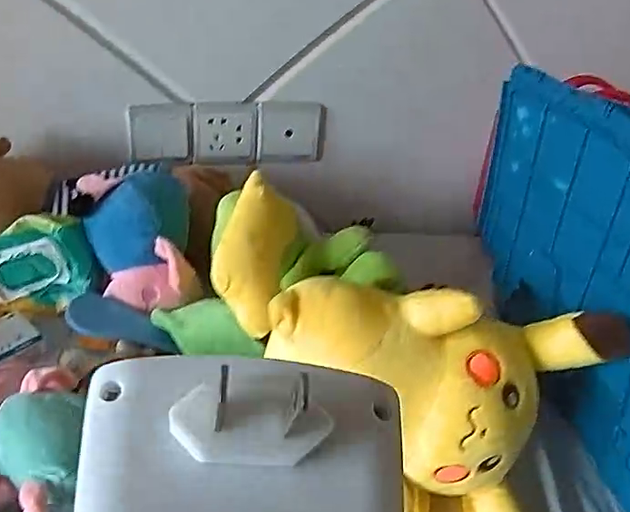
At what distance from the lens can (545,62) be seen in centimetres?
79.5

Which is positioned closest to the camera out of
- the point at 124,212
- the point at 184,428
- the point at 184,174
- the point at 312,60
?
the point at 184,428

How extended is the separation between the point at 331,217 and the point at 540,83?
410 mm

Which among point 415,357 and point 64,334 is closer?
point 415,357

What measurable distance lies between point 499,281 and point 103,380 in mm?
533

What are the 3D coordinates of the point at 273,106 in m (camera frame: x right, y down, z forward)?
(-0.049, -0.202, 0.732)

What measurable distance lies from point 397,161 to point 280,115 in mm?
189

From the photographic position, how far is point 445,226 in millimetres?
898

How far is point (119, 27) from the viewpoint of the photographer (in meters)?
0.631

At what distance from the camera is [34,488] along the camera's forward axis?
303mm

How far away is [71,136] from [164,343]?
14.18 inches

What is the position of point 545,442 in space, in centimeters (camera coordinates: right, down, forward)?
(22.8, 16.5, 48.8)

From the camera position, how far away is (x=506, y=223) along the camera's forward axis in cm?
56.2

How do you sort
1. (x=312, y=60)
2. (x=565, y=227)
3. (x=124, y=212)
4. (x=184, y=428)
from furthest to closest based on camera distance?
(x=312, y=60), (x=124, y=212), (x=565, y=227), (x=184, y=428)

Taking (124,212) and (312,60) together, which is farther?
(312,60)

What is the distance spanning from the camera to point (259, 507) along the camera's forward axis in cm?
9.2

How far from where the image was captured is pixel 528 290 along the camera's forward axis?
20.62 inches

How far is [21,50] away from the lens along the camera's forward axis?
603mm

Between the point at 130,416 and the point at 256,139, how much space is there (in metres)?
0.678

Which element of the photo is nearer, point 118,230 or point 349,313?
point 349,313

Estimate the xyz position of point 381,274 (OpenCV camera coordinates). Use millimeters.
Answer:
(57, 15, 479)

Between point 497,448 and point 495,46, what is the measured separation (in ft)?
2.040

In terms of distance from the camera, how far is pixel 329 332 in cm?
35.7
